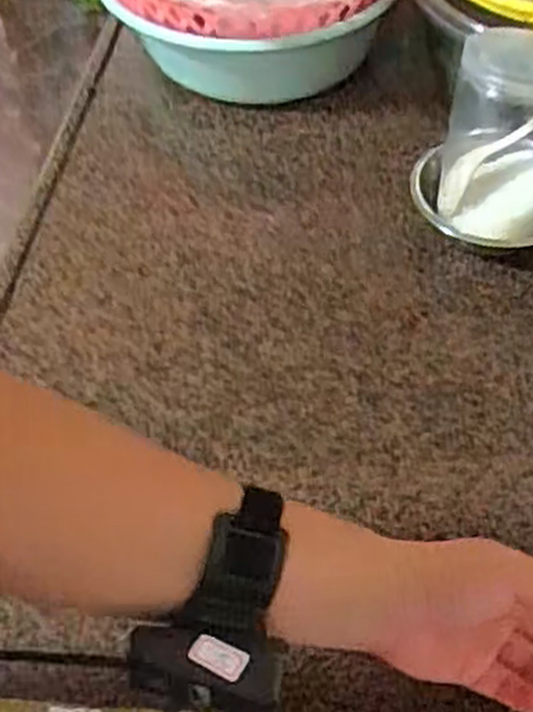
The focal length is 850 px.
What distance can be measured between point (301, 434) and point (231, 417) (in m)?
0.06

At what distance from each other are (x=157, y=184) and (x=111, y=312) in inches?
5.96

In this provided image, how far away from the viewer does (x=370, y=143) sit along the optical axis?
87.7 cm

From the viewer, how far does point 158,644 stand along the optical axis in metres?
0.39

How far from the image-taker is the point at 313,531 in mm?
419

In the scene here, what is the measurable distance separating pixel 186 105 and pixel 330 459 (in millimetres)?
475

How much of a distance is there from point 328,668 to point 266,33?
56.8 cm

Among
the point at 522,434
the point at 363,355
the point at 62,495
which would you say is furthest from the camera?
the point at 363,355

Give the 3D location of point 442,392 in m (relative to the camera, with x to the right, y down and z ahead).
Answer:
(0.140, 0.030, 0.664)

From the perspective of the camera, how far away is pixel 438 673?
43.8 centimetres

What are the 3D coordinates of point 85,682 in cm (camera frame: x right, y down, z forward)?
(-11.4, 20.8, 54.2)

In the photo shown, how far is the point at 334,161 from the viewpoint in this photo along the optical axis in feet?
2.81

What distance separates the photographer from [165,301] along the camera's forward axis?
0.76 metres

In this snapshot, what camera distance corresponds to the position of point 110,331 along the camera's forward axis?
738 mm

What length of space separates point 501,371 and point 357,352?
11.9 centimetres

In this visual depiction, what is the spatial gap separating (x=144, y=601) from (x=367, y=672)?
0.18m

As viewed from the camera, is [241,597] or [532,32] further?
[532,32]

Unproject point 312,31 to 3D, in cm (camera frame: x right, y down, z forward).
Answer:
(4.7, -28.8, 81.6)

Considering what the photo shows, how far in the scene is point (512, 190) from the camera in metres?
0.75

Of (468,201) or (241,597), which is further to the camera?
(468,201)

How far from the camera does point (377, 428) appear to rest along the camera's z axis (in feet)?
2.14

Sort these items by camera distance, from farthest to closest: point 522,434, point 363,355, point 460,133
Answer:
point 460,133, point 363,355, point 522,434

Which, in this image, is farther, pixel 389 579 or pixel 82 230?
pixel 82 230
